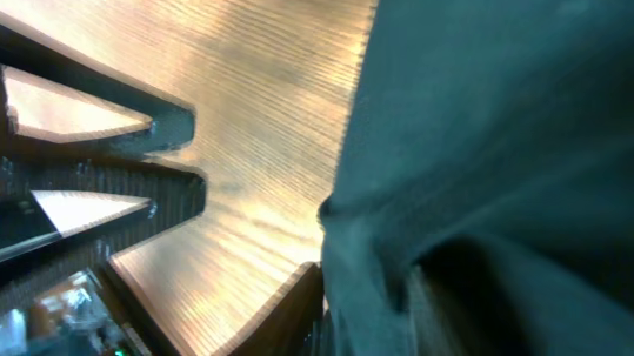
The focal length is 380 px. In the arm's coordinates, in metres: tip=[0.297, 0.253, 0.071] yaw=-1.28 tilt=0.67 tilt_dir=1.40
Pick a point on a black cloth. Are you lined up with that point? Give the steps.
Black cloth: pixel (546, 142)
Spot straight below the gripper: (475, 206)
Offset right in the picture ≈ 0.025 m
Offset up in the picture ≈ 0.028 m
Picture right, in the arm's axes = (cos(yaw), sin(yaw)) = (cos(-1.28), sin(-1.28)) = (0.287, -0.958)
Picture up, in the arm's axes = (-sin(yaw), cos(yaw)) = (0.958, 0.287)
Move = offset right · picture right + offset up · picture up = 0.025 · (0.287, -0.958) + 0.028 · (0.958, 0.287) = (0.034, -0.016) m
Target = tip + move = (0.297, 0.253) + (0.034, -0.016) = (0.331, 0.237) m
Length of the move = √(0.034² + (-0.016)²) = 0.038 m
Lined up (within 0.02 m)? 0.038 ≥ 0.02, so no
